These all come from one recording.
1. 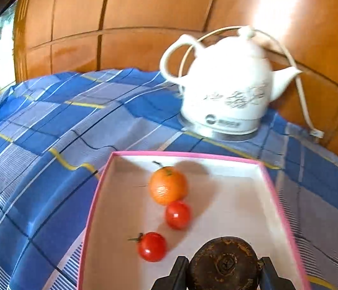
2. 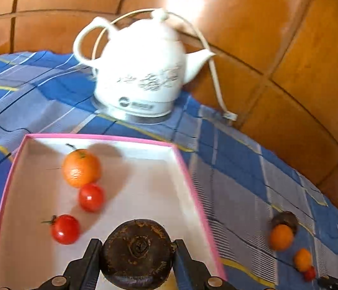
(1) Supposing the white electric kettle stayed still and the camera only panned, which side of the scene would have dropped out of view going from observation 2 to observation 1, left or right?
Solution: Right.
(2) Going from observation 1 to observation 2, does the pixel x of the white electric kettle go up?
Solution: No.
